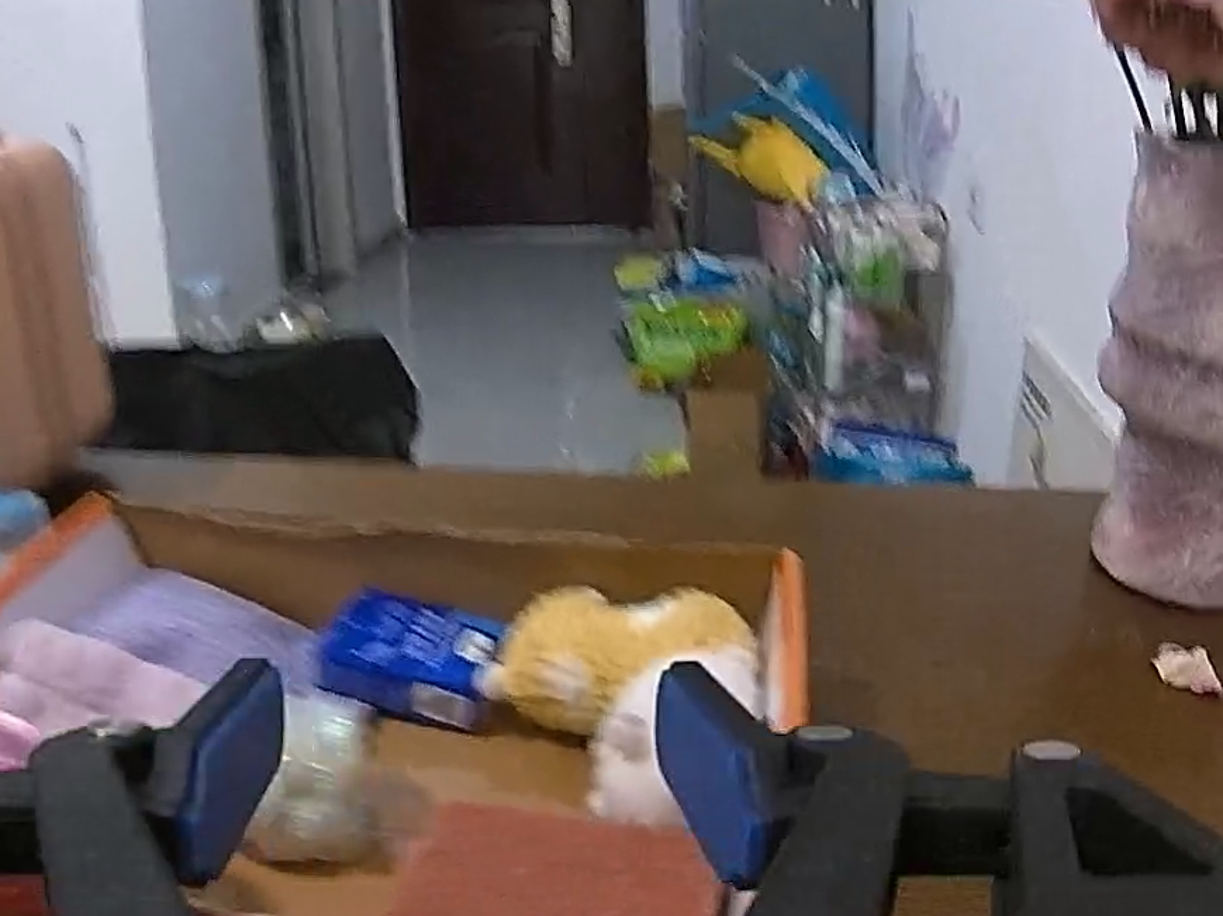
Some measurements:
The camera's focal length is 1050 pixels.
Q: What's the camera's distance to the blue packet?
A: 42.6 cm
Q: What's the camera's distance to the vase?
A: 40.4 cm
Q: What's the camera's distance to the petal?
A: 39.7 cm
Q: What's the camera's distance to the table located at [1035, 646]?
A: 44.4 cm
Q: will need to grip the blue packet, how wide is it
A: 7.3 cm
